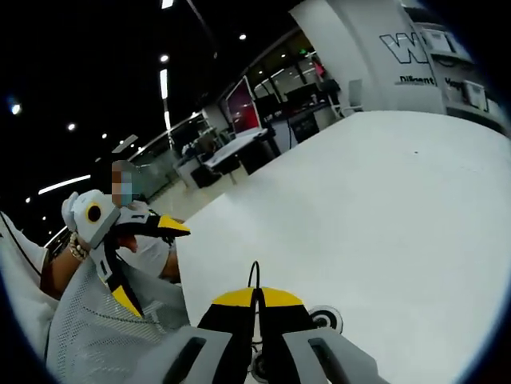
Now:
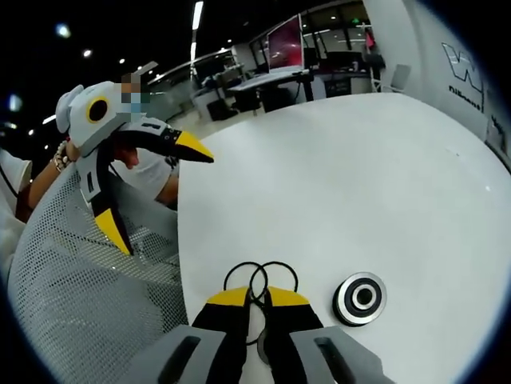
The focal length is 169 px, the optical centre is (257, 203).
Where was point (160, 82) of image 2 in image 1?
[143, 154]
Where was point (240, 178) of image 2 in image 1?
[225, 251]
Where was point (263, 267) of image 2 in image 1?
hidden
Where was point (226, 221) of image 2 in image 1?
[219, 287]
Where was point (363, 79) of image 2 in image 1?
[325, 109]
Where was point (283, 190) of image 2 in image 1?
[258, 254]
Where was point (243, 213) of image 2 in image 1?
[230, 279]
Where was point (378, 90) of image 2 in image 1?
[340, 114]
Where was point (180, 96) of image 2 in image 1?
[165, 166]
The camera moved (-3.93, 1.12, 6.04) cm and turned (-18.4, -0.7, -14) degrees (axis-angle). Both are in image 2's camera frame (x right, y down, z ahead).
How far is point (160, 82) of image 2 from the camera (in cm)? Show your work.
Match in image 1: (143, 154)
Lens distortion: too large to triangulate
Depth ≈ 343.5 cm
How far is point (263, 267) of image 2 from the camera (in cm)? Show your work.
Match in image 1: hidden, so can't triangulate
Depth ≈ 15.2 cm
